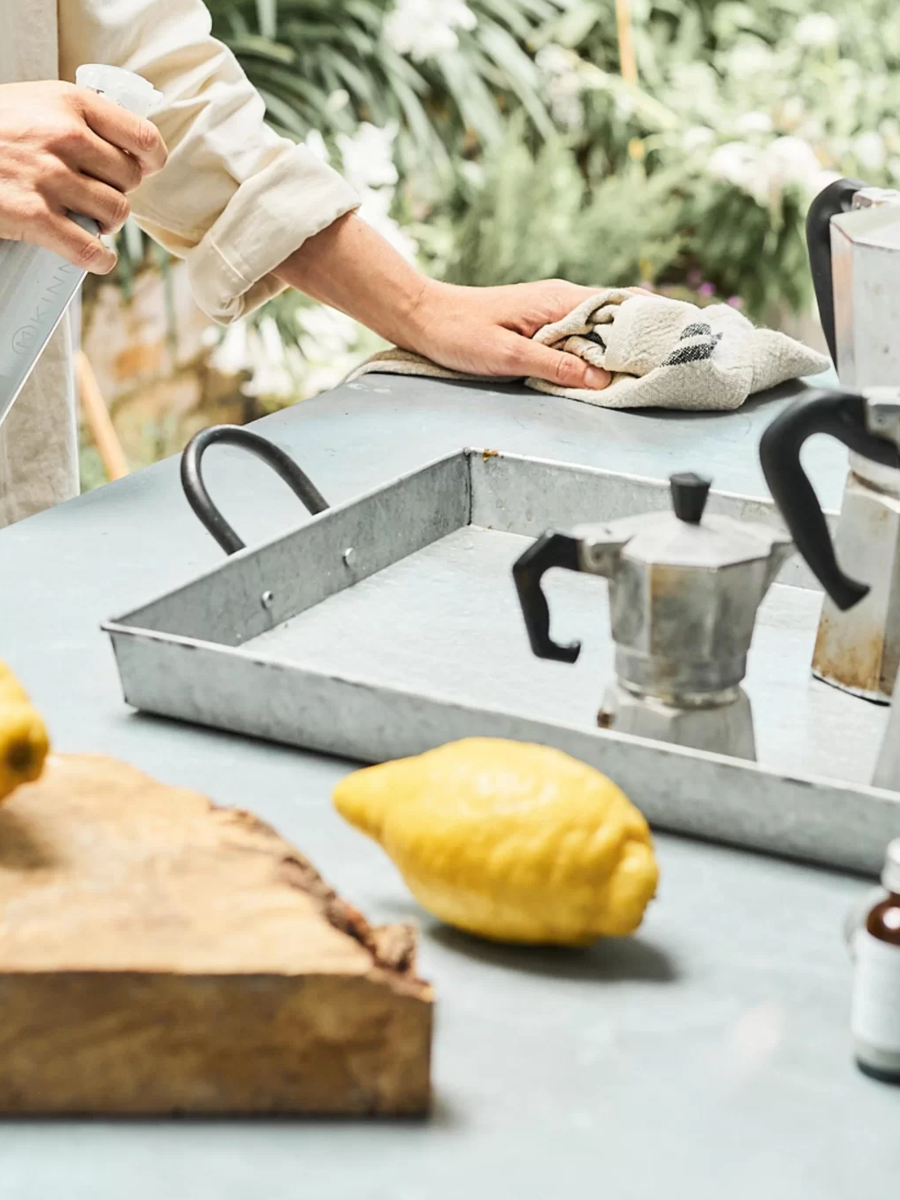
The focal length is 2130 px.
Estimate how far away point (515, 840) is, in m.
0.890
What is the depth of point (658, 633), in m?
1.028
